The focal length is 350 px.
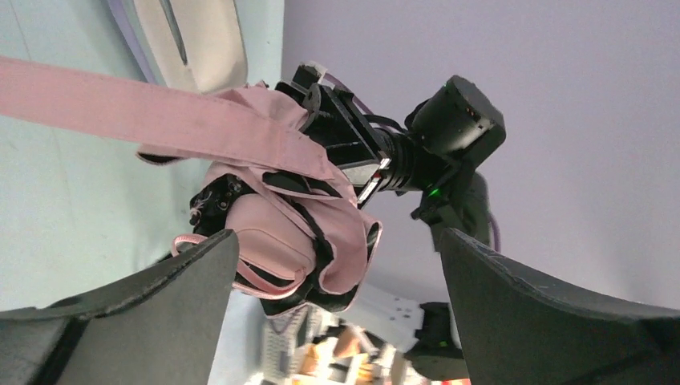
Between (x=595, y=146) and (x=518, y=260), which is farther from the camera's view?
(x=518, y=260)

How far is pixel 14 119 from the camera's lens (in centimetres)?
25.1

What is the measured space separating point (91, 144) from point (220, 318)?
0.278 m

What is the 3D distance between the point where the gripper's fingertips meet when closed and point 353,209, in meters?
0.049

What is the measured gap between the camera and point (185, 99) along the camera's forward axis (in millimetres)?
166

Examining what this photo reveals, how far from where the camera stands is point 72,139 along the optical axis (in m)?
0.294

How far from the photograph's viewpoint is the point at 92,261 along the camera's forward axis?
34.2 cm

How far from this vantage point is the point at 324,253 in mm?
185

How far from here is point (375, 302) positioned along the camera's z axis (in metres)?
0.503

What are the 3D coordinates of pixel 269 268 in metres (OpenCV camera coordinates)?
(-0.038, 0.039, 0.179)

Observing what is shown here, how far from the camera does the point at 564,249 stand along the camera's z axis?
71.8cm

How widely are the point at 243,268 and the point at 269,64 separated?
50.5cm

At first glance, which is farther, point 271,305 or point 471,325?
point 271,305

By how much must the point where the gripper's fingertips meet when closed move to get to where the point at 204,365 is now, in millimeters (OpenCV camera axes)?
(-43, 37, -38)

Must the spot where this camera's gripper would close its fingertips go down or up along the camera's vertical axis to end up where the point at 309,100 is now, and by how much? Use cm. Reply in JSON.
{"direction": "up", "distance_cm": 9.7}

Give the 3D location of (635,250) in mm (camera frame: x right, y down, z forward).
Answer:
(584, 115, 681)

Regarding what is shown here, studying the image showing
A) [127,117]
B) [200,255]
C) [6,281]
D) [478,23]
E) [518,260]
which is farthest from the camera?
[518,260]

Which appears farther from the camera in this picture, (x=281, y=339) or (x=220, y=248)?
(x=281, y=339)

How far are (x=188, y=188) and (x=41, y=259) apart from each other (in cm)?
18.9

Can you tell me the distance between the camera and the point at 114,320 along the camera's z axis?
0.068m

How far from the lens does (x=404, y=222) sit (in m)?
0.788

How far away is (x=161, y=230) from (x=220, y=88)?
0.198 metres

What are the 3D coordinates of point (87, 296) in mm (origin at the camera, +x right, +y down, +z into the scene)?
(-59, 24, 79)

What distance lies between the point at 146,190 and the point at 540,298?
41.3 cm

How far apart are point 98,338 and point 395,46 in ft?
2.240

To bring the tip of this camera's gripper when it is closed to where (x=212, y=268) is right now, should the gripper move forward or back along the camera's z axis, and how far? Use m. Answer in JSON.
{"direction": "back", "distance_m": 0.030}

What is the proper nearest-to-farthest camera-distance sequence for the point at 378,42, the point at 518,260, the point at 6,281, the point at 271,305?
1. the point at 271,305
2. the point at 6,281
3. the point at 378,42
4. the point at 518,260
